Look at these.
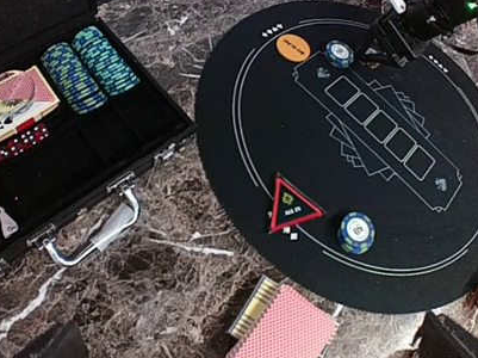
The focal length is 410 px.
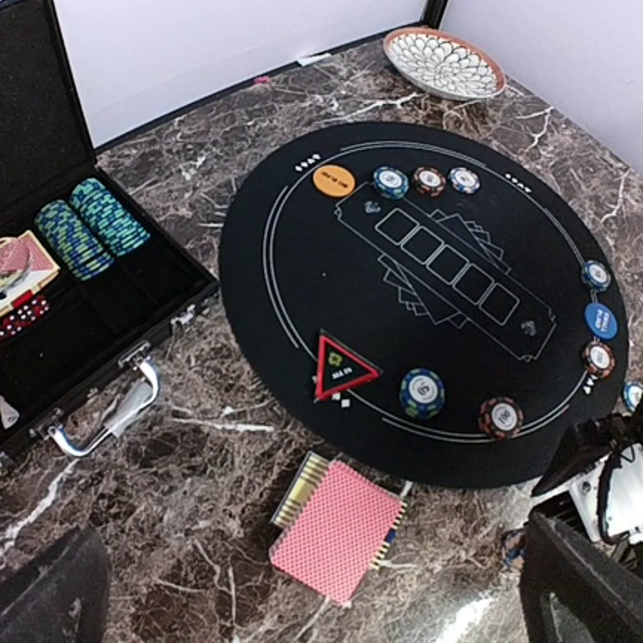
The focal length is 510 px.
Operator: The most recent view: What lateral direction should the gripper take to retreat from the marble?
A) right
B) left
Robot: A
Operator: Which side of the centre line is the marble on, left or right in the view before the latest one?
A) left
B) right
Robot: A
